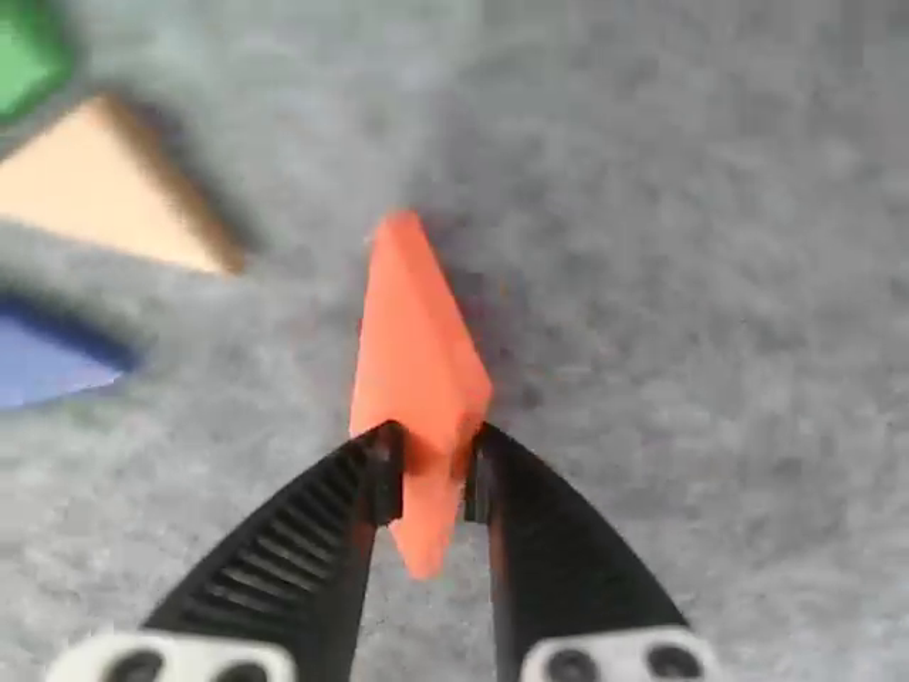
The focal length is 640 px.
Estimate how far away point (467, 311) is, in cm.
11.9
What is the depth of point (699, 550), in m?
0.142
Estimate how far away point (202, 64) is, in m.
0.101
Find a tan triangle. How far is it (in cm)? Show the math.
Position in the image: (95, 181)
Endpoints: (112, 247), (144, 126)
Span in the image = √((144 - 112)² + (247 - 126)²) = 125 px
Physical span ≈ 2.1 cm
Depth = focal length · physical span / span in the image = 640 · 2.1 / 125 = 10.8 cm
